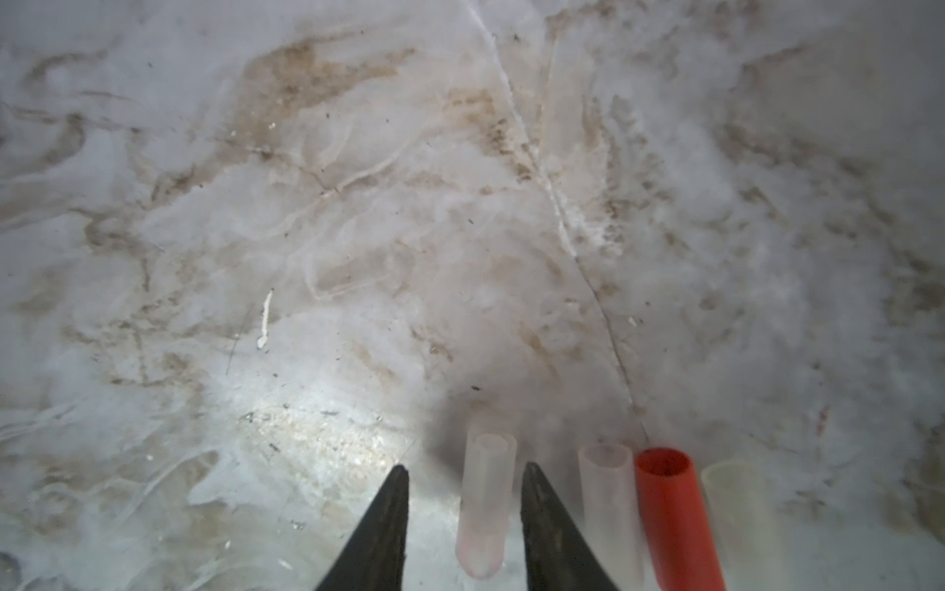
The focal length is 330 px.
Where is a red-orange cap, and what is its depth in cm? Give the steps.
Position in the image: (674, 515)
Endpoints: (645, 530), (706, 514)
Size in the image = √((706 − 645)² + (530 − 514)²) = 63 px
Actual size ≈ 1.7 cm
Distance from the camera = focal length × actual size / size in the image = 330 × 1.7 / 63 = 8.9 cm
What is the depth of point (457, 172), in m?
0.104
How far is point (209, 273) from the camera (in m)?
0.112
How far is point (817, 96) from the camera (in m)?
0.095
